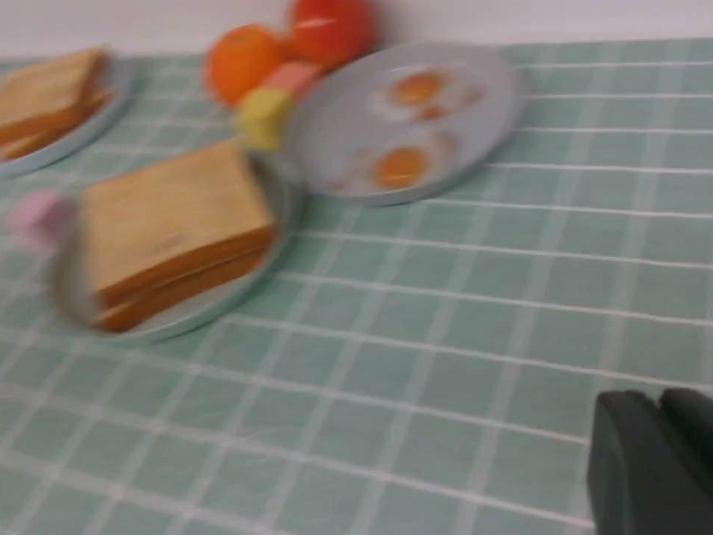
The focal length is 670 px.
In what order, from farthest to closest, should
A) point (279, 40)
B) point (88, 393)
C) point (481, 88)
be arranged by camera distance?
point (279, 40)
point (481, 88)
point (88, 393)

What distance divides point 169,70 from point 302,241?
34.2cm

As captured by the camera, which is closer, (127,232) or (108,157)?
(127,232)

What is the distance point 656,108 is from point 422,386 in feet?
0.895

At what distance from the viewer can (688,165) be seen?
43.3cm

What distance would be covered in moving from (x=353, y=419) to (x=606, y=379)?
0.449 ft

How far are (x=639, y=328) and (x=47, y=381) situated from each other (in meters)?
0.373

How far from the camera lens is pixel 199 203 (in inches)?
18.61

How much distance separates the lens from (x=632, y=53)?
52.9cm

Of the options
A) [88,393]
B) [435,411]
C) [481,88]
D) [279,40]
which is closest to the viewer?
[435,411]

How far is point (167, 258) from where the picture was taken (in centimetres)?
44.1

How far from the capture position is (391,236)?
462mm

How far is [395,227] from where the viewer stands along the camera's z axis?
46.8 centimetres

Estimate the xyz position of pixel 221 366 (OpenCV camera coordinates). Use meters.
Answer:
(-0.084, 0.062, 0.424)

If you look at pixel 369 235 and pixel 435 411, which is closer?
pixel 435 411

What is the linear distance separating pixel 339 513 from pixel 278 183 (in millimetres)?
268

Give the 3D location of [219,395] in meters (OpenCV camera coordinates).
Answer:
(-0.083, 0.077, 0.408)

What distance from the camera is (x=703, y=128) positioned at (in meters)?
0.452

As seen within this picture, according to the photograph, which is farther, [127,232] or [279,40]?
[279,40]

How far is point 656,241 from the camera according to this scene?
1.309 feet

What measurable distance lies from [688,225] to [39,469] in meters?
0.414

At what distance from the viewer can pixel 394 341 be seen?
0.401m

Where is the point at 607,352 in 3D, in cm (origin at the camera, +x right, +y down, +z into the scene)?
(13.4, 4.6, 35.7)
